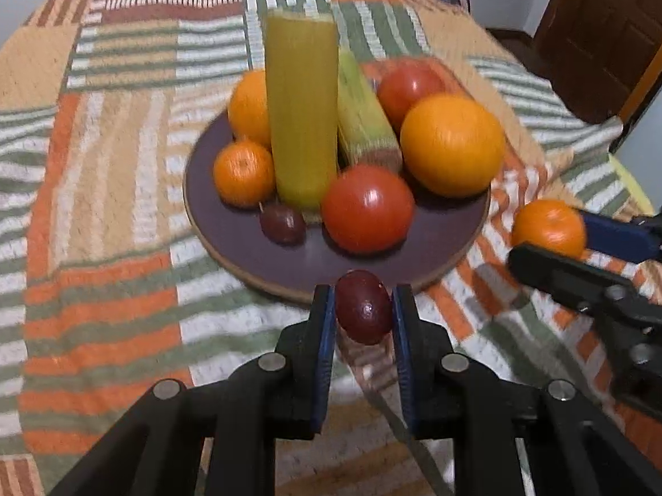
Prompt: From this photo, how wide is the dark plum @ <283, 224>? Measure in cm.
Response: 2.8 centimeters

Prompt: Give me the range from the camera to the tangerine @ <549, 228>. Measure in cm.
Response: I'd say 12.8 centimeters.

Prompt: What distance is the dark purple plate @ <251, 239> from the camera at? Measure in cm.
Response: Roughly 18.0 centimeters.

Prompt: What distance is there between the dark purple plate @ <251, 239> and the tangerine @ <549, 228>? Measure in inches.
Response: Straight line: 5.7 inches.

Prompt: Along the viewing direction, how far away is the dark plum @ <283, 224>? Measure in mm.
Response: 181 millimeters.

